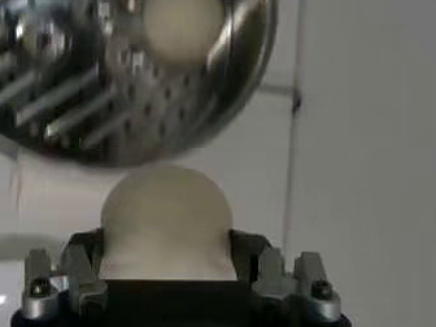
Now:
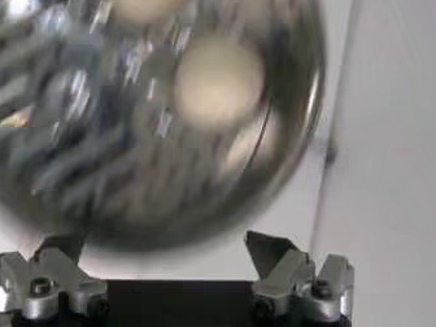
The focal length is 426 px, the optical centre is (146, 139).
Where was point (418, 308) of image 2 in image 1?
[385, 249]
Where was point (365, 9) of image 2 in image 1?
out of view
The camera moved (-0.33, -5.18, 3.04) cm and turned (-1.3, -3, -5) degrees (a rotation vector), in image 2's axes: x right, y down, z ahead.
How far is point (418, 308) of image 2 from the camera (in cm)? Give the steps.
Same point in image 1: (385, 249)
Lens distortion: small
With the camera's turn undone = (385, 249) rotated by (1.3, 3, 5) degrees = (403, 264)
Shift in y = 264 - 308 = -44 px
Pixels from centre = 264 - 139 = 125 px
Depth = (focal length · move down - pixels from centre · move ahead) / shift = (426 · (-5.18) - 125 · 3.04) / (-44) = (-2206.68 - 380) / (-44) = -2586.68 / (-44) = 58.8 cm
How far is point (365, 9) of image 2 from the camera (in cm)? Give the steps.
Same point in image 1: out of view, so can't triangulate
Depth ≈ 58.0 cm
